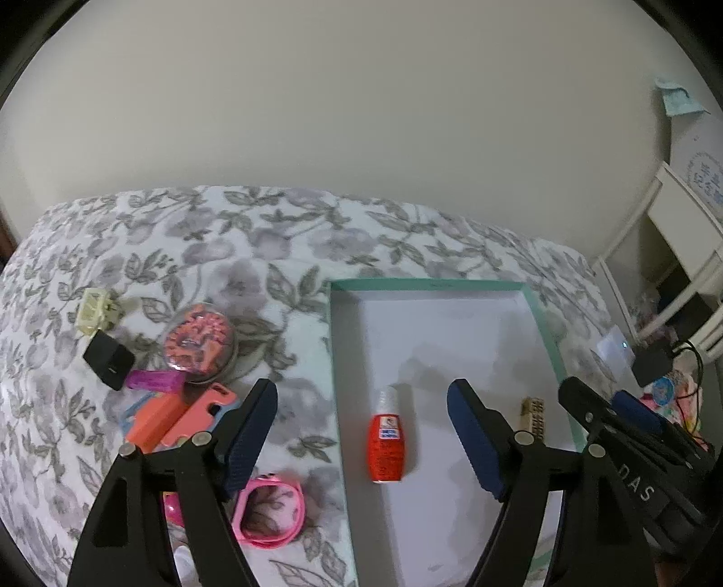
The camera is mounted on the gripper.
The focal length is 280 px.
The estimated depth of the spot at pixel (379, 465) from the camera is 17 cm.
Along the camera's viewing axis, the spot at pixel (229, 260) is 27 cm out.
The estimated depth of the spot at pixel (370, 444) from the camera is 19 cm.
In this image, the depth of the spot at pixel (398, 354) is roughly 25 cm.
The z-distance from the camera to the spot at pixel (272, 165) is 35 cm.
Along the camera's viewing axis, the spot at pixel (138, 387) is 18 cm out.
From the spot at pixel (398, 354) to the spot at pixel (370, 444) it is 9 cm.
